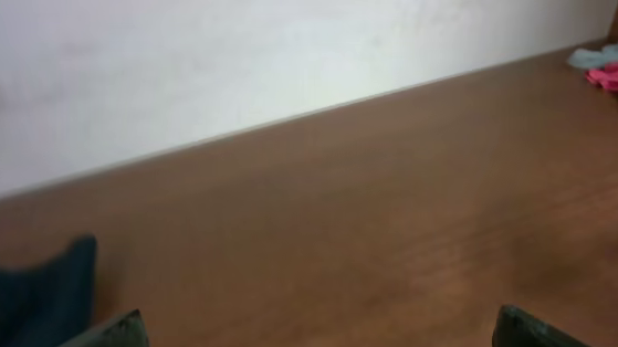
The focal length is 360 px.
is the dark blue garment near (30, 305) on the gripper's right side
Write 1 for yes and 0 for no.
0

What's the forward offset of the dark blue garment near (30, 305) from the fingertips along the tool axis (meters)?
About 0.146 m.

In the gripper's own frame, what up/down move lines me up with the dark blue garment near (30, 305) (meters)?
0.128 m down.

